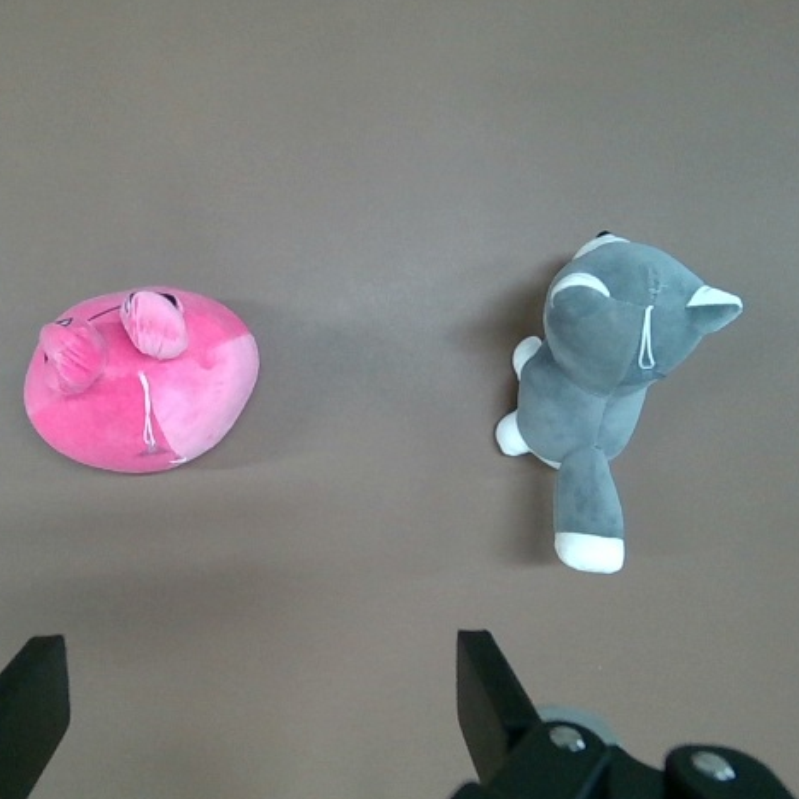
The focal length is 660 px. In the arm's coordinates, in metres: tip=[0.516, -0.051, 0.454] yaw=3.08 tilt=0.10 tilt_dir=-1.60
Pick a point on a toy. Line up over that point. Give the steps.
Toy: at (630, 311)
Going straight down, the gripper lands at: (293, 461)
Gap right in the picture ≈ 0.244 m
Gap up in the picture ≈ 0.118 m
Picture right, in the arm's axes = (cos(yaw), sin(yaw)) = (cos(3.08), sin(3.08)) = (-0.998, 0.062)
Picture up, in the arm's axes = (-sin(yaw), cos(yaw)) = (-0.062, -0.998)
Move = gap right × picture right + gap up × picture up = 0.244 × (-0.998, 0.062) + 0.118 × (-0.062, -0.998) = (-0.251, -0.103) m
New position = tip + move = (0.516, -0.051) + (-0.251, -0.103) = (0.265, -0.154) m
Distance to move = √((-0.251)² + (-0.103)²) = 0.271 m
Lined up before moving (within 0.02 m)? 0.271 ≥ 0.02, so no
